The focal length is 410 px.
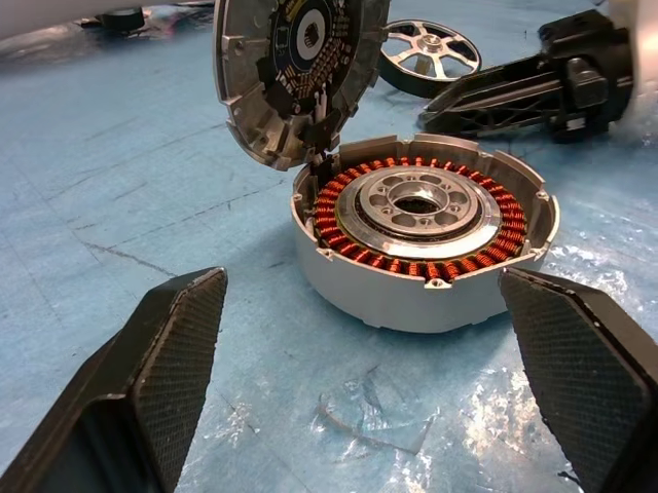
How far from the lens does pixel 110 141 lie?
26.5 centimetres

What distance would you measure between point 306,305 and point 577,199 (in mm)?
143

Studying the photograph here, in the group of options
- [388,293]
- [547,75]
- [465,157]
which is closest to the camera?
[388,293]

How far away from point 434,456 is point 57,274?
0.165 m

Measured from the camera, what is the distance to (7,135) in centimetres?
27.8

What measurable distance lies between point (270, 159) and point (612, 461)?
0.124 m

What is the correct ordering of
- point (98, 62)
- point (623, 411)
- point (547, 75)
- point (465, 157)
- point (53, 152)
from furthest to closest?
1. point (98, 62)
2. point (53, 152)
3. point (547, 75)
4. point (465, 157)
5. point (623, 411)

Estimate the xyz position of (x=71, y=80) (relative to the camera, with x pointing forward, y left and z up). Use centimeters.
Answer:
(35.6, 23.0, 15.1)

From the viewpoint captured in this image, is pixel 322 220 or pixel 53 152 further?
pixel 53 152

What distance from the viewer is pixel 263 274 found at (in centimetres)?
16.6

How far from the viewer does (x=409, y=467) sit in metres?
0.109

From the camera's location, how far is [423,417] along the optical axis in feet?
0.390

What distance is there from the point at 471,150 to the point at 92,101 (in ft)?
0.985

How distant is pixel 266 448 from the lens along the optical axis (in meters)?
0.114

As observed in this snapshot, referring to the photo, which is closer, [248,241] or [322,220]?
[322,220]

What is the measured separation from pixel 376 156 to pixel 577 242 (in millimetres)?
94

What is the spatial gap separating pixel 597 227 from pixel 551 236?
7.6cm

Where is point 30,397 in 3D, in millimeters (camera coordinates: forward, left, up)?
(130, 97, -48)

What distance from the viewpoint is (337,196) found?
0.525 feet

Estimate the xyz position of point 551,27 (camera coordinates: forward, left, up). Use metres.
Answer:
(0.229, -0.127, 0.128)

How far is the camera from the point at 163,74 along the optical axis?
0.359 m

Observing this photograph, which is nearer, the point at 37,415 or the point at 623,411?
the point at 623,411

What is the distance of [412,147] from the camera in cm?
18.3
